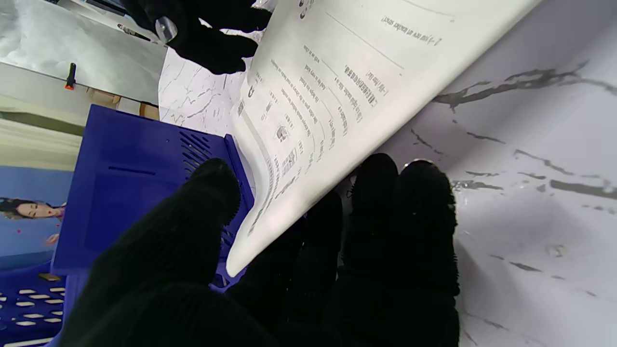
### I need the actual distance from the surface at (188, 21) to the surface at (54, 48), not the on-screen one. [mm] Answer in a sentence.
The direct distance between the surface at (188, 21) and the surface at (54, 48) works out to 2374 mm.

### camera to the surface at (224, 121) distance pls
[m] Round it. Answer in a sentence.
Seen from the camera, the surface at (224, 121) lies at a depth of 0.32 m.

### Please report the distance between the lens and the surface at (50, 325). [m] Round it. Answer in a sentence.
The camera is separated from the surface at (50, 325) by 0.29 m.

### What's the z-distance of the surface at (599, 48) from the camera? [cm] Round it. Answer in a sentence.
Seen from the camera, the surface at (599, 48) lies at a depth of 8 cm.

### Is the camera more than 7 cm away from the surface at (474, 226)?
Yes.

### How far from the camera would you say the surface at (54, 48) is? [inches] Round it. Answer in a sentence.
The distance between the lens and the surface at (54, 48) is 70 in.

